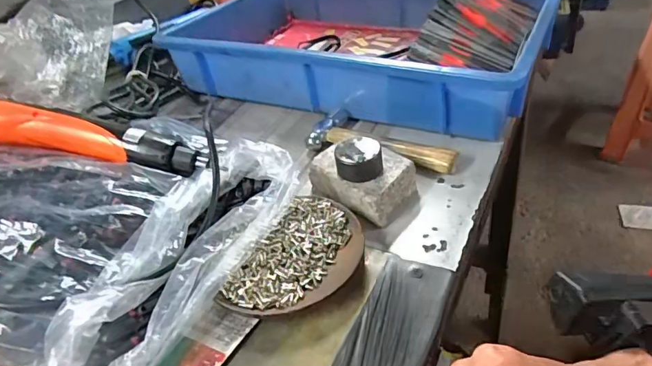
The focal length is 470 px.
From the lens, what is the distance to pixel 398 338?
0.926ft

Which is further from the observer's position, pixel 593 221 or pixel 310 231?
pixel 593 221

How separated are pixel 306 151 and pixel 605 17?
261.8 cm

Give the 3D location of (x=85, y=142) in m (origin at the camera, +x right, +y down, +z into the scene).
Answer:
(-0.203, -0.034, 0.412)

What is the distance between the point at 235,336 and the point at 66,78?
1.301 ft

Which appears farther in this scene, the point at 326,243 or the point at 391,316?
the point at 326,243

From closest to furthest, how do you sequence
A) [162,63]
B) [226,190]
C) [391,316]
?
[391,316] < [226,190] < [162,63]

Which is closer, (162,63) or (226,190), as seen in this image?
(226,190)

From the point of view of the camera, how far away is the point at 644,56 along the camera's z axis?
1.207 m

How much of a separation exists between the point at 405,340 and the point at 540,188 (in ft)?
3.999

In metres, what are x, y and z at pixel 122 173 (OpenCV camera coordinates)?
(-0.162, -0.008, 0.386)

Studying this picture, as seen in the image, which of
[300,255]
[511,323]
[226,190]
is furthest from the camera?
[511,323]

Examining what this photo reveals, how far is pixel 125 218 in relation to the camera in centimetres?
36.4

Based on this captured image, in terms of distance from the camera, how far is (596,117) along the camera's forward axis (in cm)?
163.1

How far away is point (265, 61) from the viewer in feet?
1.673

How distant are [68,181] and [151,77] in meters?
0.258

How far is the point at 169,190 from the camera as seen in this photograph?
386 millimetres

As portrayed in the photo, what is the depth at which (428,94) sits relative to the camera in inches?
17.52

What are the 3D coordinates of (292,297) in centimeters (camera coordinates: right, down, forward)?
(-2.1, 7.6, 31.5)

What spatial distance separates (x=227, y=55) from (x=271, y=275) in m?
0.298

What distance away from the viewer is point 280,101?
55.3 centimetres

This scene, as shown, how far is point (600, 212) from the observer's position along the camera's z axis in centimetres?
126.6

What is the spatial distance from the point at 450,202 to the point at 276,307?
0.554 ft
